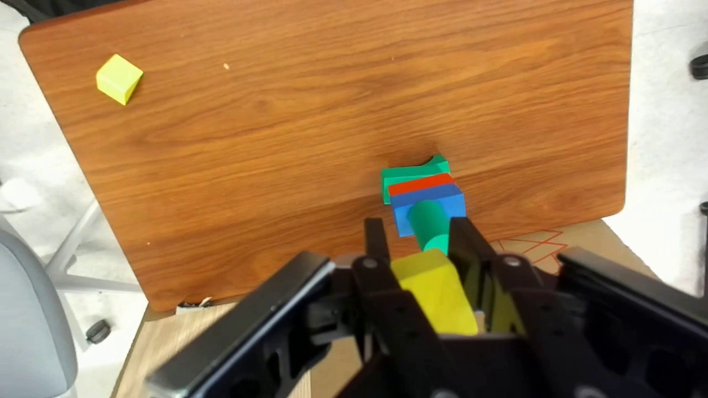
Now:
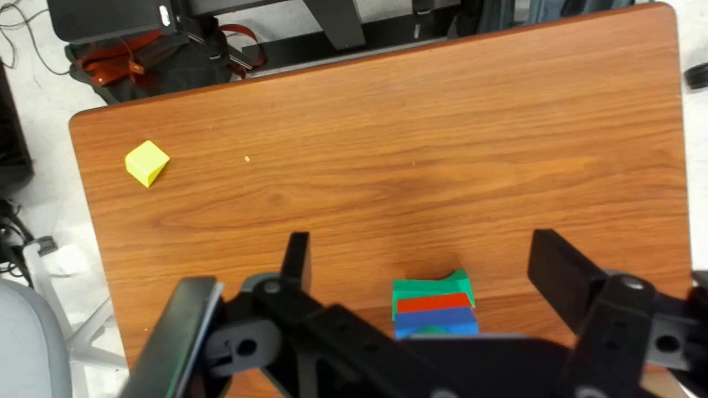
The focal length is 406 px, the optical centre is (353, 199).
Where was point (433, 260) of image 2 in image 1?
[414, 149]
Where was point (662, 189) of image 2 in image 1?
[611, 65]
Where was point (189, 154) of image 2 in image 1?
[164, 66]
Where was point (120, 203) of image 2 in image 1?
[98, 124]
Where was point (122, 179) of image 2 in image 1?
[93, 99]
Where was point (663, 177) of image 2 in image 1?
[612, 53]
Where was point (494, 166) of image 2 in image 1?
[466, 55]
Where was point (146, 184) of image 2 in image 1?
[122, 102]
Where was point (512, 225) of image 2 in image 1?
[482, 110]
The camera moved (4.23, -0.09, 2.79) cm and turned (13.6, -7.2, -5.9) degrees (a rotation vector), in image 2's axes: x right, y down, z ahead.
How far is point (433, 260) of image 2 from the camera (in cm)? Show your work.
Match in image 1: (414, 149)
Lens distortion: small
Corrected for the turn = (414, 149) rotated by (-13.6, 7.2, 5.9) degrees = (468, 255)
Parallax in x = 468 − 433 = 35 px
Pixels from centre = 468 − 353 = 115 px
Depth = (focal length × move right − pixels from centre × move ahead) / parallax = (406 × 4.23 − 115 × 2.79) / 35 = (1717.38 − 320.85) / 35 = 1396.53 / 35 = 39.9 cm
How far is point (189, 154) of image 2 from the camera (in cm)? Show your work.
Match in image 1: (164, 66)
Lens distortion: small
Corrected for the turn = (164, 66) rotated by (-13.6, 7.2, 5.9) degrees = (239, 156)
Parallax in x = 239 − 189 = 50 px
Pixels from centre = 239 − 353 = -114 px
Depth = (focal length × move right − pixels from centre × move ahead) / parallax = (406 × 4.23 − (-114) × 2.79) / 50 = (1717.38 − (-318.06)) / 50 = 2035.44 / 50 = 40.7 cm
